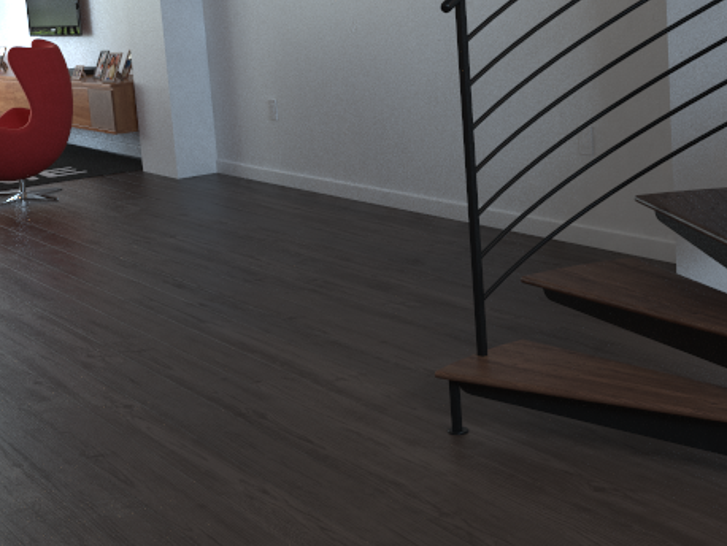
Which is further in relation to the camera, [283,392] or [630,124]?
[630,124]

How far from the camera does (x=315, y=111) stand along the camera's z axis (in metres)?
8.13

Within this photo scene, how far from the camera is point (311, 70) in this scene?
8.07 meters

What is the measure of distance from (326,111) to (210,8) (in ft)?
5.06

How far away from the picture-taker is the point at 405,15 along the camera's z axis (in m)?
7.15

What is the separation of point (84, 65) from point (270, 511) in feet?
27.4

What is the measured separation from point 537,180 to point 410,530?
11.1 feet

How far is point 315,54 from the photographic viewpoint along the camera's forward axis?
801 centimetres

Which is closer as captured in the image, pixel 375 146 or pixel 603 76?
pixel 603 76

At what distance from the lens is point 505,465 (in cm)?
369

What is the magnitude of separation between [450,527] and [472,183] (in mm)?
1035

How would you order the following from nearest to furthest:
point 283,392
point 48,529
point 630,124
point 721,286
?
point 48,529 → point 283,392 → point 721,286 → point 630,124

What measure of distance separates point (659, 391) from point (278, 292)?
2.43 m

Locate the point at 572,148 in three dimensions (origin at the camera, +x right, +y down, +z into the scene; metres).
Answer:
(0.90, -0.55, 6.23)

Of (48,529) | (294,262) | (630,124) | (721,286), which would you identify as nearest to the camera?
(48,529)

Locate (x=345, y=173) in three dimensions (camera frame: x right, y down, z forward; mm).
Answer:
(-105, -561, 7957)

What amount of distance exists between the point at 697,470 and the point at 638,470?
139 mm

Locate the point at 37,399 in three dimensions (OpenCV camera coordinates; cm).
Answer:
(-107, 41, 455)

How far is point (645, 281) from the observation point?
3.98 m

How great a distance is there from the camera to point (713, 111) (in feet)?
16.6

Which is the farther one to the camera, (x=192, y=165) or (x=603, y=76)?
(x=192, y=165)

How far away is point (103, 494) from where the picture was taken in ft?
12.0

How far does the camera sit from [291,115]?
8381 millimetres
